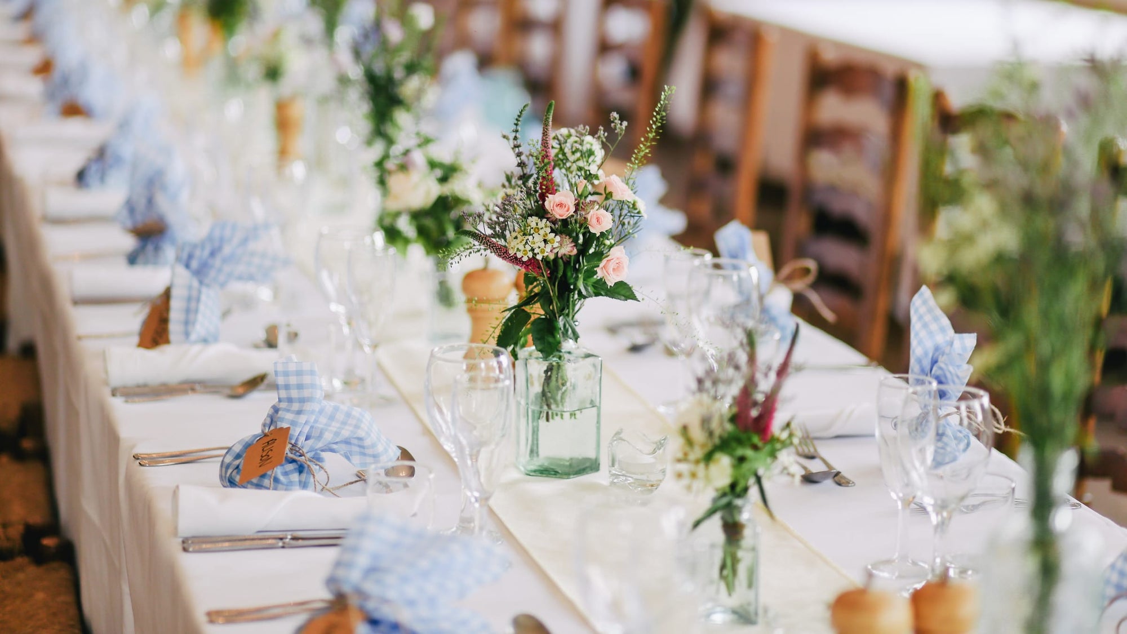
From where this photo was taken, how far away is the blue checked fabric bow located at (309, 434)?
Answer:
Roughly 5.7 ft.
What's the depth of the white folded napkin located at (258, 511) in this frame?
Answer:
Roughly 5.4 ft.
Given the clear glass vase located at (1042, 565) and the wine glass located at (897, 476), return the one closer to the camera.
Answer:
The clear glass vase.
From where the camera sits, does the spot at pixel (834, 511) lie nearer than the spot at pixel (1026, 120)? Yes or no?
Answer:
No.
Find the distance between the flower bouquet located at (563, 276) and the camera.
Answer:
Roughly 5.9 ft.
Need depth of the spot at pixel (557, 288) from the camera.
Answer:
Roughly 5.9 ft.
Is the spot at pixel (923, 468) in excess of 10 ft from the lens? Yes or no?
Answer:
No.
Measure how far the wine glass located at (897, 476) and the blue checked fabric bow located at (309, 434) are from each other.
Answer:
Roughly 1.8 ft.
